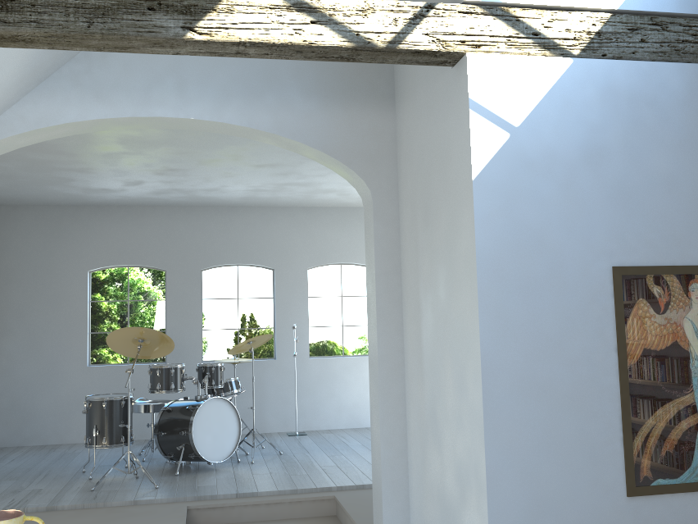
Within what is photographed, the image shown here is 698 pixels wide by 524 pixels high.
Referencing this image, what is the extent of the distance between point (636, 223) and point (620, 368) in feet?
2.26

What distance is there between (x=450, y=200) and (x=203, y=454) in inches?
169

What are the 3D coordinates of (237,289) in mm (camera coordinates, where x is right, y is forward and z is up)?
(-1470, 9537, -355)

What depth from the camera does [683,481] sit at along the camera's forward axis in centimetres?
338

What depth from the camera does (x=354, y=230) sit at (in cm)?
981

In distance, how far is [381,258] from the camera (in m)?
4.51

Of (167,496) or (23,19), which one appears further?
(167,496)

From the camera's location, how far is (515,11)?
345cm

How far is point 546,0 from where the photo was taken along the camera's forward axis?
3.47m

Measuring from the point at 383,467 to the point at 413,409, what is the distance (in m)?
0.42

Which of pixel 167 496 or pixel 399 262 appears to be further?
pixel 167 496

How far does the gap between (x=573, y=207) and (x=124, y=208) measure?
7.05m

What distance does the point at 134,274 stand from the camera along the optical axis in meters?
9.30

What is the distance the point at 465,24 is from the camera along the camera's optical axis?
340 centimetres

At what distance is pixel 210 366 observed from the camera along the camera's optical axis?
7.34 meters

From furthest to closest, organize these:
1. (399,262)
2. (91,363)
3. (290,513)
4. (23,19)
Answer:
(91,363), (290,513), (399,262), (23,19)

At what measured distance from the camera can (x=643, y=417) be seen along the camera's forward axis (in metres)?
3.37

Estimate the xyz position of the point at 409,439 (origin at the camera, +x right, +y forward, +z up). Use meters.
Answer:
(0.36, 4.40, -1.07)

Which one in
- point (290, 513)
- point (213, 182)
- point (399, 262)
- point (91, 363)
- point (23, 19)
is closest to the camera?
point (23, 19)

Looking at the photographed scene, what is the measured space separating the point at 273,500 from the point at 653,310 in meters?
3.58

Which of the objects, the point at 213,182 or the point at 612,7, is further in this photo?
the point at 213,182

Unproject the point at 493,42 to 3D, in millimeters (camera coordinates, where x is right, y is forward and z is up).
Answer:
(682, 3423, 1036)

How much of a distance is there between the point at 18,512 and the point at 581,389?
136 inches
